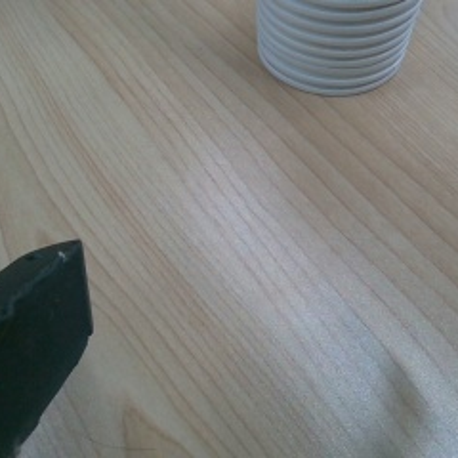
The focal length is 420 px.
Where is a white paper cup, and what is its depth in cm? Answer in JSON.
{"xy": [333, 42], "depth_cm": 16.7}
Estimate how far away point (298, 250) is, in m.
0.149
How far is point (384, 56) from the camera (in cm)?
17.8
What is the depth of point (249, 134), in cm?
17.9
